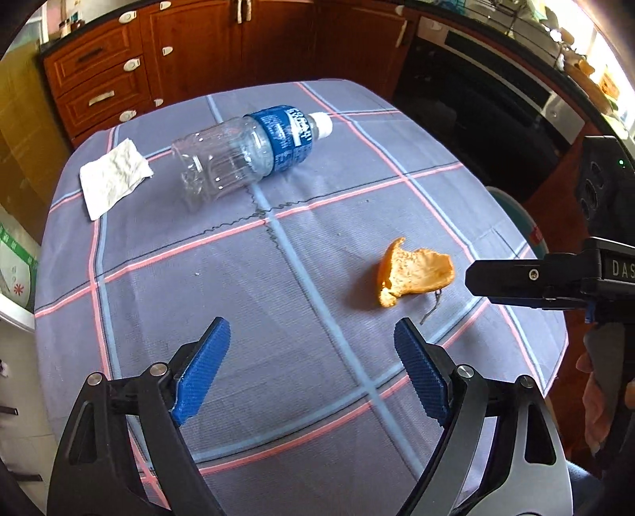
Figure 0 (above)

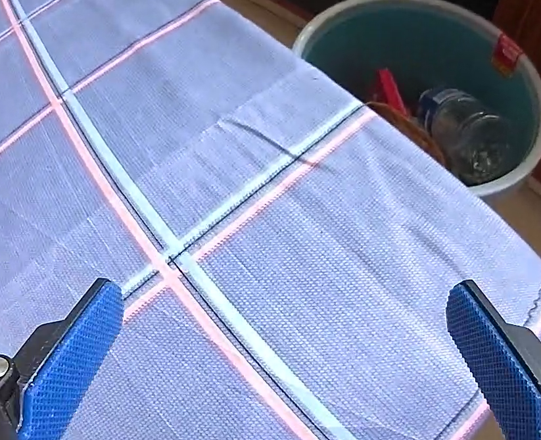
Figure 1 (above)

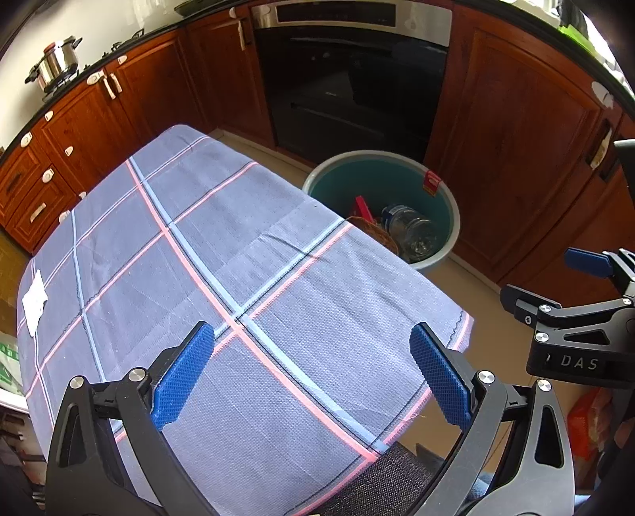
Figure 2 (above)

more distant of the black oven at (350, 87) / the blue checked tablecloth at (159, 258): The black oven.
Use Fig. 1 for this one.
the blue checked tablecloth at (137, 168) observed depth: 20.5 cm.
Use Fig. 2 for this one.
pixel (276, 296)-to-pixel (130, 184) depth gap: 11.9 cm.
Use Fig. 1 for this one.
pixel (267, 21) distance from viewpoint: 88.9 cm.
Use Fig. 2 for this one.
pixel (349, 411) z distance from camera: 13.9 cm.
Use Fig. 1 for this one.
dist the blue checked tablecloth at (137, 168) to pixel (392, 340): 15.0 cm.
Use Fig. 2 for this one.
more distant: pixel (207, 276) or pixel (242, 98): Pixel (242, 98).
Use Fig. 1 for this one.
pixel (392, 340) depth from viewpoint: 16.0 cm.
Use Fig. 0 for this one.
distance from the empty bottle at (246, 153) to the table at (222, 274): 9.5 cm.
